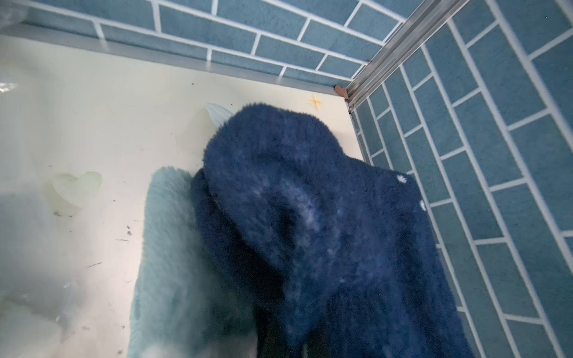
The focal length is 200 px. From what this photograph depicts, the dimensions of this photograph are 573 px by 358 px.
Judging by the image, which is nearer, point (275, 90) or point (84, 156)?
point (84, 156)

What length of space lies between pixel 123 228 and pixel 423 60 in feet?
1.557

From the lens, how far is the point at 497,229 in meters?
0.275

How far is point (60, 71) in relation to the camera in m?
0.215

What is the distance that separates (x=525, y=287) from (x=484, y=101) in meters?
0.232

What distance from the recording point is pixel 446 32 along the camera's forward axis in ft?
1.004

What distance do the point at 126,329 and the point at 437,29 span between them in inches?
20.64

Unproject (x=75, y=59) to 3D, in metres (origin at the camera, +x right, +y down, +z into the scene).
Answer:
(-0.239, -0.131, 0.226)

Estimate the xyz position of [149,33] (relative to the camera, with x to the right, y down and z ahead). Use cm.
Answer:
(-16.8, -16.9, 24.1)

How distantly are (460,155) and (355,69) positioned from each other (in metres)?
0.232

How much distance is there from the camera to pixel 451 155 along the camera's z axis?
12.51 inches

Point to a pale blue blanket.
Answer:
(173, 247)

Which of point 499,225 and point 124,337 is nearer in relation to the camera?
point 124,337

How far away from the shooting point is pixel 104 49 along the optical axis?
243 mm

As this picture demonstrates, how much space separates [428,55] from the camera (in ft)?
1.082

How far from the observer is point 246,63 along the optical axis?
314 millimetres

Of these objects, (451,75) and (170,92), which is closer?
(170,92)

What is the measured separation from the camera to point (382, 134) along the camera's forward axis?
41.9 centimetres
